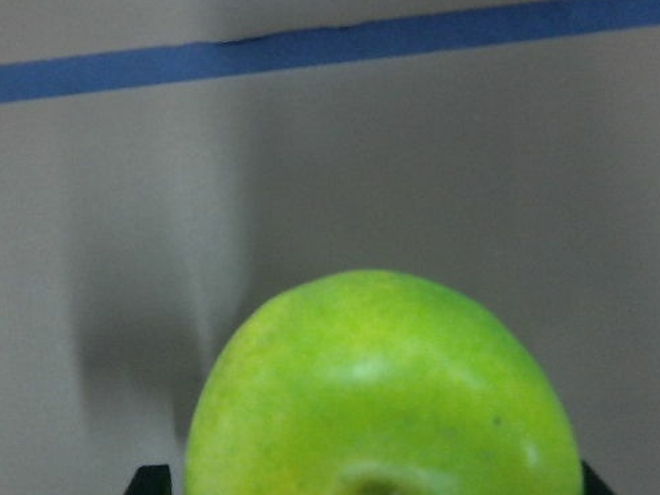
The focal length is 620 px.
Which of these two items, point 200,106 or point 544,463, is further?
point 200,106

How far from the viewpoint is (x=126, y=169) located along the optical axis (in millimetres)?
162

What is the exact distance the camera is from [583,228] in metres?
0.169

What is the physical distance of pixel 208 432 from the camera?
130mm

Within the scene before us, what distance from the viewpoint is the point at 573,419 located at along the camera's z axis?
0.174 m

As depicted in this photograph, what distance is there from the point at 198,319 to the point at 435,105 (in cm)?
8.5

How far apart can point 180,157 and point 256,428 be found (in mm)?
76

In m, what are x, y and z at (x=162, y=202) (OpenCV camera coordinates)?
(-0.044, -0.012, 0.162)

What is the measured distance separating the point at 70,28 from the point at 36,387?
96 mm

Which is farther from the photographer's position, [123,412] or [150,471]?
[123,412]

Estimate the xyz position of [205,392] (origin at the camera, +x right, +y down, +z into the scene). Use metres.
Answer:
(-0.028, 0.033, 0.138)

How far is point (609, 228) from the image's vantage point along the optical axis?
0.170 meters

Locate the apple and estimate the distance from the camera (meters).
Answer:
[382, 434], 0.121 meters

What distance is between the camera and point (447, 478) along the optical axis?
0.120m

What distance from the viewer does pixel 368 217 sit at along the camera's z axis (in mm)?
165

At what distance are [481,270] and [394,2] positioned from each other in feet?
0.246

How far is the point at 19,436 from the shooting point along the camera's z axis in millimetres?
166
